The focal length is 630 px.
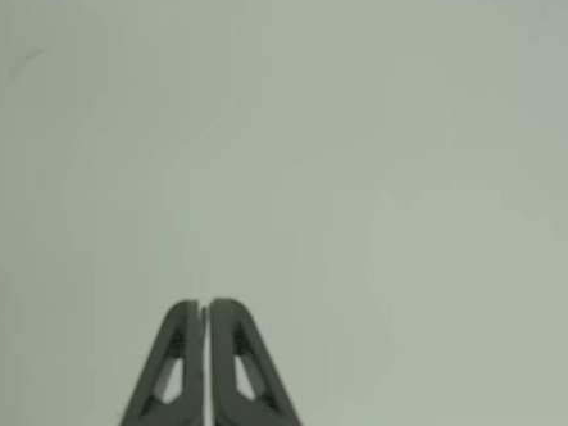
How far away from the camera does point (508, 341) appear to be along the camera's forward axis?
74.8 centimetres

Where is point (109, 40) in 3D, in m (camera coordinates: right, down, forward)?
(-0.156, -0.154, 0.554)

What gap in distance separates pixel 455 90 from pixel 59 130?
373 mm

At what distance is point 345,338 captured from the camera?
72.8cm

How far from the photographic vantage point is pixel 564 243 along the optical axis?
697 millimetres

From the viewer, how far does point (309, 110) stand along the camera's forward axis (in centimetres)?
60.7

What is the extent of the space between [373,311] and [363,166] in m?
0.175

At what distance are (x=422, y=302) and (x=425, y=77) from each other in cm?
24.8

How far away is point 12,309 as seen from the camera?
2.201 ft

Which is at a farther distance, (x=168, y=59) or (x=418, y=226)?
(x=418, y=226)

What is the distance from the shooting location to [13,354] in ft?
2.295

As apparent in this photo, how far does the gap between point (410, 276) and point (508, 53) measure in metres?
0.239

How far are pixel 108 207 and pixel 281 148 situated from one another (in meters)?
0.184

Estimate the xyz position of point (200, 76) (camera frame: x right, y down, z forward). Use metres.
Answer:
(-0.077, -0.125, 0.580)

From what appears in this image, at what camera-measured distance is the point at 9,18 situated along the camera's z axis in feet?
1.755

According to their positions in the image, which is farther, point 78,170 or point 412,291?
point 412,291

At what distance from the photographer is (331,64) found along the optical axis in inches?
23.23

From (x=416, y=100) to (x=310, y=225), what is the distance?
0.156 metres

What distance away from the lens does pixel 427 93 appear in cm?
61.3

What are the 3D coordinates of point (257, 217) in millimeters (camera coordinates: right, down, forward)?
(-29, 4, 651)
